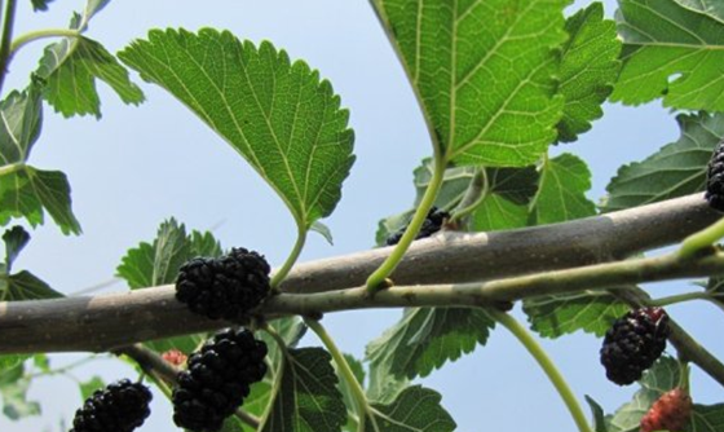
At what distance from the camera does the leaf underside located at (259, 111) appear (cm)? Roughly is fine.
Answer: 34cm.
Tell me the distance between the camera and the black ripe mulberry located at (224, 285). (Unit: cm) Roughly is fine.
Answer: 33cm.
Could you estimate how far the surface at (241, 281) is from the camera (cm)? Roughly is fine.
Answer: 33cm.
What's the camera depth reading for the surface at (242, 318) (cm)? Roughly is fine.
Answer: 34cm.
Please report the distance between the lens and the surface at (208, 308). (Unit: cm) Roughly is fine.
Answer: 33cm.
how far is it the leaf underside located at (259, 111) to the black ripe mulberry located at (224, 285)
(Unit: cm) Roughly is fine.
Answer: 4cm.
